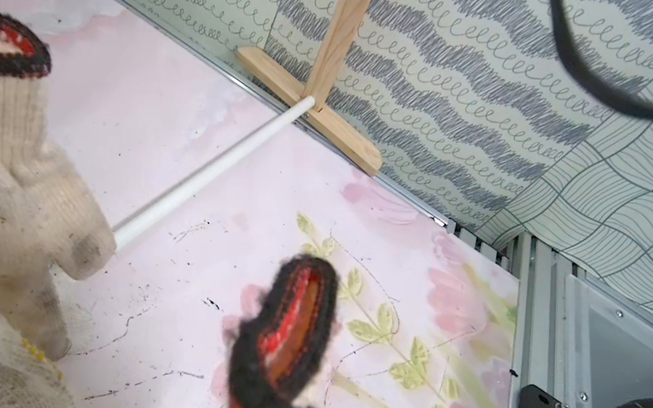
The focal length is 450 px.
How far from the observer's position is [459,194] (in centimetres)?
61.6

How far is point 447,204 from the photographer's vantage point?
0.63m

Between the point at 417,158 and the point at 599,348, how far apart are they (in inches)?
11.21

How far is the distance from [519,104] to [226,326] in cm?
38.3

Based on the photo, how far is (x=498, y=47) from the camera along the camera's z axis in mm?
508

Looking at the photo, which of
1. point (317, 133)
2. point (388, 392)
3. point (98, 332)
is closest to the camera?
point (98, 332)

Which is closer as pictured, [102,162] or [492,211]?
[102,162]

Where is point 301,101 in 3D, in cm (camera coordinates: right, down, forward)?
(-3.4, -10.8, 54.3)

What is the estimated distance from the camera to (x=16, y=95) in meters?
0.14

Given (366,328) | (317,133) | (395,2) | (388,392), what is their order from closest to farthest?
(388,392)
(366,328)
(395,2)
(317,133)

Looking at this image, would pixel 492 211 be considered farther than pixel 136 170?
Yes

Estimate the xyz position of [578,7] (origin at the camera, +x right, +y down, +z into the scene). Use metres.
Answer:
(0.221, -0.161, 0.470)

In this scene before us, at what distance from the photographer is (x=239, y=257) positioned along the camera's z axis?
0.39 m

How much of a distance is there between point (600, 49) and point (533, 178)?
0.14 metres

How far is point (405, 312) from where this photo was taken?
44.0 cm

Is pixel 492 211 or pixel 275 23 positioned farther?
pixel 492 211

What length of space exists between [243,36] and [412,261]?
1.107ft

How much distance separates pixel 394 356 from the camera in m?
0.40

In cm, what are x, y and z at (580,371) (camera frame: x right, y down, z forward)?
(25.7, 16.5, 49.5)

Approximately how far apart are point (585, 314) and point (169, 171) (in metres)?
0.49

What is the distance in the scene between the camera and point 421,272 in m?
0.48

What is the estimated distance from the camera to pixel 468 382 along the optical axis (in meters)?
0.42

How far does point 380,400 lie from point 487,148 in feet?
1.05
